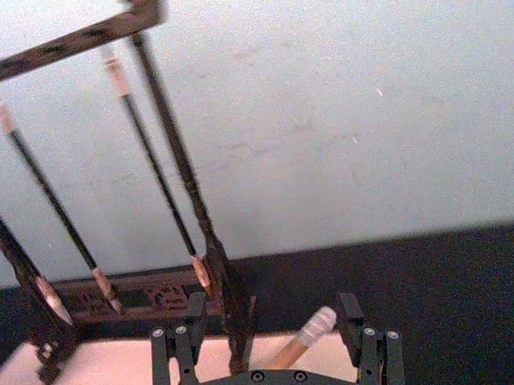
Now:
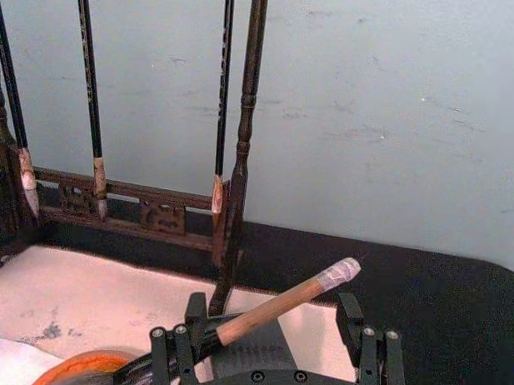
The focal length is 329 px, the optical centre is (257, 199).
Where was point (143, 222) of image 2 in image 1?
[155, 305]
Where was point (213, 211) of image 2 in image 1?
[203, 284]
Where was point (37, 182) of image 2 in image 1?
[61, 298]
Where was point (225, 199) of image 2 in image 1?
[209, 271]
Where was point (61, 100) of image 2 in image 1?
[67, 205]
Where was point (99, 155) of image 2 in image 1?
[94, 266]
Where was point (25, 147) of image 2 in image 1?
[39, 276]
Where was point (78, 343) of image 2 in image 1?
out of view
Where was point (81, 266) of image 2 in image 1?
[122, 353]
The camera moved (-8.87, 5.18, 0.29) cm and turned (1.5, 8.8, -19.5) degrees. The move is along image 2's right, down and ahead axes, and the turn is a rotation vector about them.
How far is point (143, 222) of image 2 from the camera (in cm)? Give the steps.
Match in image 1: (155, 305)
Lens distortion: small
Corrected for the turn = (155, 305) rotated by (-1.5, -8.8, 19.5) degrees = (62, 270)
Parallax in x = 62 − 143 = -81 px
Pixels from centre = 62 − 257 = -195 px
Depth = (focal length × move right − pixels from centre × move ahead) ÷ parallax = (329 × (-8.87) − (-195) × 0.29) ÷ (-81) = (-2918.23 − (-56.55)) ÷ (-81) = -2861.68 ÷ (-81) = 35.3 cm
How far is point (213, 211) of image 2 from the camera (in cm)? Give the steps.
Match in image 1: (203, 284)
Lens distortion: small
Corrected for the turn = (203, 284) rotated by (-1.5, -8.8, 19.5) degrees = (121, 264)
Parallax in x = 121 − 213 = -92 px
Pixels from centre = 121 − 257 = -136 px
Depth = (focal length × move right − pixels from centre × move ahead) ÷ parallax = (329 × (-8.87) − (-136) × 0.29) ÷ (-92) = (-2918.23 − (-39.44)) ÷ (-92) = -2878.79 ÷ (-92) = 31.3 cm
